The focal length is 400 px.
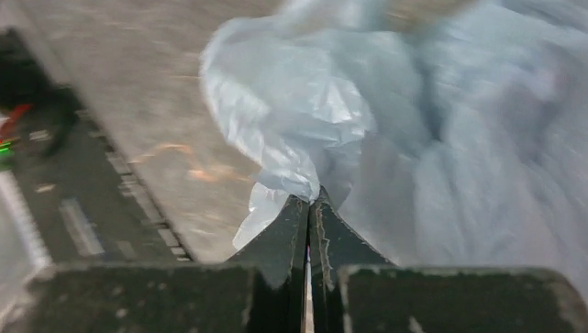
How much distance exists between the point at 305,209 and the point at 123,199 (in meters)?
0.27

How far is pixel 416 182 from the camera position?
0.618ft

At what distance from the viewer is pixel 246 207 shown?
286 mm

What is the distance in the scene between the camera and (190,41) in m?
0.34

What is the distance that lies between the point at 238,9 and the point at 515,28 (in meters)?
0.21

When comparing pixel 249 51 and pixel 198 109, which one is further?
pixel 198 109

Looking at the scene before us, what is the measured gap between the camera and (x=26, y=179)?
410mm

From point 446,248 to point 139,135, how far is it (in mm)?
273

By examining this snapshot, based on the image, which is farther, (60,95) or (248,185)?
(60,95)

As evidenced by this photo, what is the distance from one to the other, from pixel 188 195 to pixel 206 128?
0.178 ft

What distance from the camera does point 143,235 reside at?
1.073 ft

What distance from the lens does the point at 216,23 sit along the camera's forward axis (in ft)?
1.08

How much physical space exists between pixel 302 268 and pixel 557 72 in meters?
0.17

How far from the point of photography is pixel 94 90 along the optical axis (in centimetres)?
39.2

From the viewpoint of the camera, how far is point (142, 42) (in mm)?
372

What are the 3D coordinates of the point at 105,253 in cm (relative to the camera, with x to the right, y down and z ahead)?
(-15.8, 7.3, 34.1)

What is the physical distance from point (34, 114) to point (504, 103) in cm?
43.5

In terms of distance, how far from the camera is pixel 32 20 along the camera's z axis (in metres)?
0.47

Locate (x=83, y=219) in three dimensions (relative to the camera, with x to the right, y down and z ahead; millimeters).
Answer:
(-186, 47, 361)

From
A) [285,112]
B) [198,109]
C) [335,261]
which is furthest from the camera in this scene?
[198,109]

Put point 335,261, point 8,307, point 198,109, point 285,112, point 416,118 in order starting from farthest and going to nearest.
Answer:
1. point 8,307
2. point 198,109
3. point 416,118
4. point 285,112
5. point 335,261

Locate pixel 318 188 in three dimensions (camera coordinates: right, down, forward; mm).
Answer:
(8, 7, 133)

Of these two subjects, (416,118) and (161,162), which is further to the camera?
(161,162)
